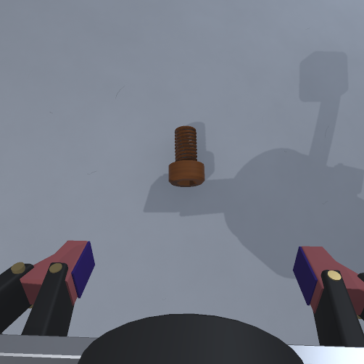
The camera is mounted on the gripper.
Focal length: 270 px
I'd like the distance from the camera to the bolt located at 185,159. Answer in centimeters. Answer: approx. 22.6 centimeters
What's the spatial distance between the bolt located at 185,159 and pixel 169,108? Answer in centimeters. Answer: approx. 6.5 centimeters
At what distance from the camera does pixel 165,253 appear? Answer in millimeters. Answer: approx. 224 millimeters
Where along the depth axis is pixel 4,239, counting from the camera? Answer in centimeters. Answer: approx. 20.1 centimeters
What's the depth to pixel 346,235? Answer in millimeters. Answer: approx. 267 millimeters
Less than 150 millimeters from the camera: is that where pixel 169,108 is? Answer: no
